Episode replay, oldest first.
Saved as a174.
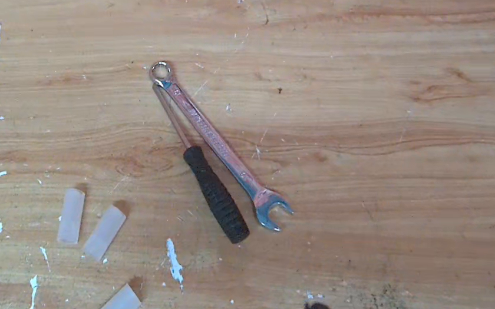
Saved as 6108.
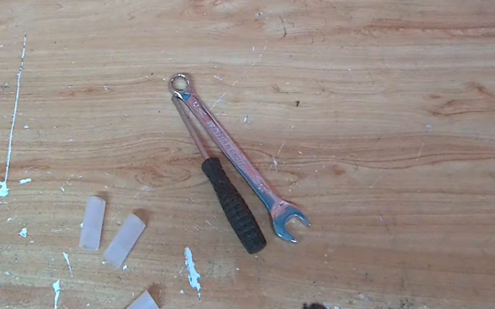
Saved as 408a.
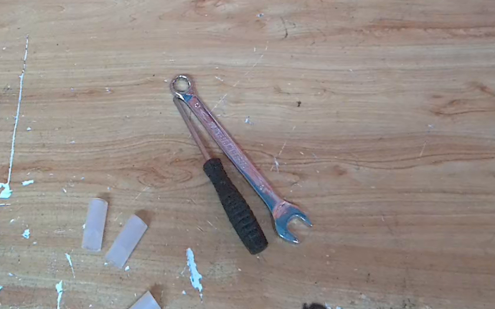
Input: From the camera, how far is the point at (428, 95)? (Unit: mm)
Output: Looks like 382 millimetres.
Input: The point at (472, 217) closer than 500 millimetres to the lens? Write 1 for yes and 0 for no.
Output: 1
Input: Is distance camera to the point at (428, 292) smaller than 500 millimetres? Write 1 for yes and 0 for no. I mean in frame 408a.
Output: 1
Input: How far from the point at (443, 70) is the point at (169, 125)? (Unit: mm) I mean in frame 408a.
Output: Around 240 millimetres, point to point.
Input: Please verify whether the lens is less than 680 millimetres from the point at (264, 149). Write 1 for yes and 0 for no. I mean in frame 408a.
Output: 1
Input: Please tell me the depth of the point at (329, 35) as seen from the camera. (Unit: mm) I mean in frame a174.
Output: 390 millimetres from the camera.
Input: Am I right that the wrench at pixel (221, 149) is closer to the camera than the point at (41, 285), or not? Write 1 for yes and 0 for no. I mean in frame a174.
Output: 0
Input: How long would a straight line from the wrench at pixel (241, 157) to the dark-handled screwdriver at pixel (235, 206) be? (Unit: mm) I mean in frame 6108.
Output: Best guess: 50 millimetres.
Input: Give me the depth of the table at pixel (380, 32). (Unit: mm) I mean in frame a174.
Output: That's 396 millimetres.
